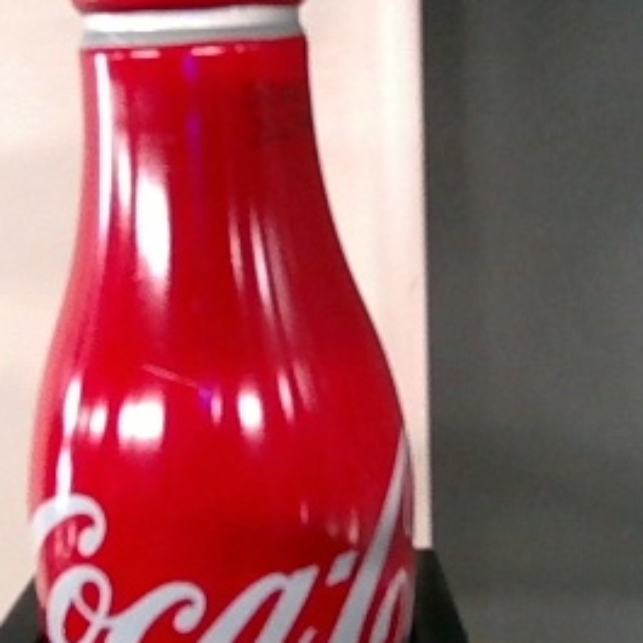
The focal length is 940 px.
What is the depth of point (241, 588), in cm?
10.4
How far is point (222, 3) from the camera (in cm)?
10.1
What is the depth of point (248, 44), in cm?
10.2
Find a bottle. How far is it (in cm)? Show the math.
Pixel: (222, 488)
Edges: (52, 345), (379, 345)
Size in the image = 379 − 52 = 327 px
Actual size ≈ 3.9 cm
Distance = focal length × actual size ÷ size in the image = 940 × 3.9 ÷ 327 = 11.2 cm
